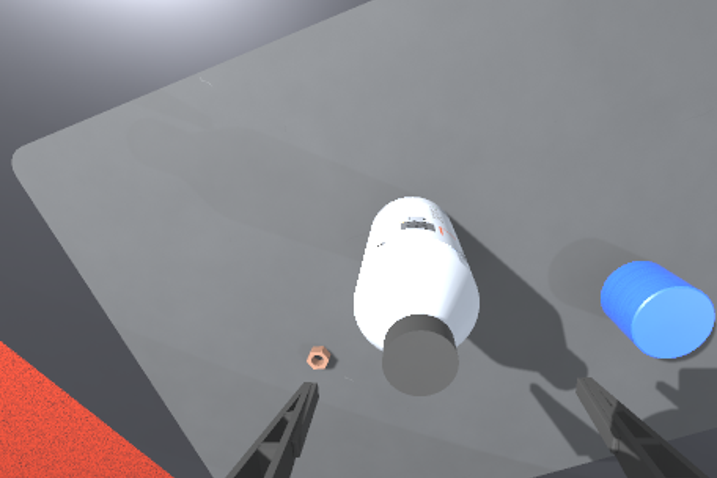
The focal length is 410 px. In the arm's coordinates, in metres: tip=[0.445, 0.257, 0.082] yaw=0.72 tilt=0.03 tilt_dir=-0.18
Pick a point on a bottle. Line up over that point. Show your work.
Bottle: pixel (415, 296)
Going straight down, the gripper lands at: (441, 359)
Gap right in the picture ≈ -0.009 m
Gap up in the picture ≈ 0.015 m
Picture right, in the arm's axes = (cos(yaw), sin(yaw)) = (cos(0.72), sin(0.72)) = (0.752, 0.659)
Picture up, in the arm's axes = (-sin(yaw), cos(yaw)) = (-0.659, 0.752)
Move = gap right × picture right + gap up × picture up = -0.009 × (0.752, 0.659) + 0.015 × (-0.659, 0.752) = (-0.017, 0.005) m
Goal = tip + move = (0.445, 0.257) + (-0.017, 0.005) = (0.428, 0.262) m
Distance to move = √((-0.017)² + 0.005²) = 0.018 m
Already lined up (within 0.02 m)? 0.018 < 0.02, so yes
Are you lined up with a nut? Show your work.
Nut: pixel (316, 362)
Going straight down, the gripper lands at: (441, 359)
Gap right in the picture ≈ -0.091 m
Gap up in the picture ≈ -0.107 m
Picture right, in the arm's axes = (cos(yaw), sin(yaw)) = (cos(0.72), sin(0.72)) = (0.752, 0.659)
Picture up, in the arm's axes = (-sin(yaw), cos(yaw)) = (-0.659, 0.752)
Move = gap right × picture right + gap up × picture up = -0.091 × (0.752, 0.659) + (-0.107) × (-0.659, 0.752) = (0.002, -0.140) m
Goal = tip + move = (0.445, 0.257) + (0.002, -0.140) = (0.447, 0.117) m
Distance to move = √(0.002² + (-0.140)²) = 0.140 m
Lined up (within 0.02 m)? 0.140 ≥ 0.02, so no
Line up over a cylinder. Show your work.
Cylinder: pixel (658, 308)
Going straight down, the gripper lands at: (441, 359)
Gap right in the picture ≈ 0.154 m
Gap up in the picture ≈ -0.042 m, after correcting for the viewing angle (in raw pixels, the point is above the landing spot)
Picture right, in the arm's axes = (cos(yaw), sin(yaw)) = (cos(0.72), sin(0.72)) = (0.752, 0.659)
Picture up, in the arm's axes = (-sin(yaw), cos(yaw)) = (-0.659, 0.752)
Move = gap right × picture right + gap up × picture up = 0.154 × (0.752, 0.659) + (-0.042) × (-0.659, 0.752) = (0.143, 0.070) m
Goal = tip + move = (0.445, 0.257) + (0.143, 0.070) = (0.588, 0.327) m
Distance to move = √(0.143² + 0.070²) = 0.159 m
Already lined up (within 0.02 m)? 0.159 ≥ 0.02, so no
